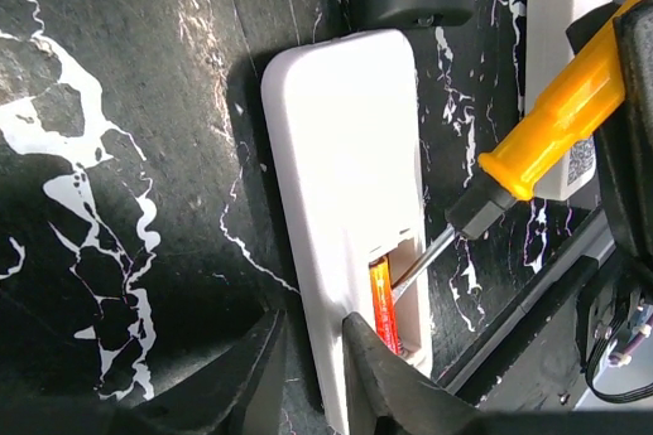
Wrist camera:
Working up from the photo's lower edge, would the yellow-handled screwdriver near x=587, y=91 be met sooner than the orange-red battery near x=380, y=267?
=> no
If something were placed exactly halfway between the yellow-handled screwdriver near x=587, y=91 and the orange-red battery near x=380, y=267, would it appear to the right of the yellow-handled screwdriver near x=587, y=91?
=> no
Moving the yellow-handled screwdriver near x=587, y=91 only sideways to close the gap with the orange-red battery near x=380, y=267, does it go right or left?
=> left
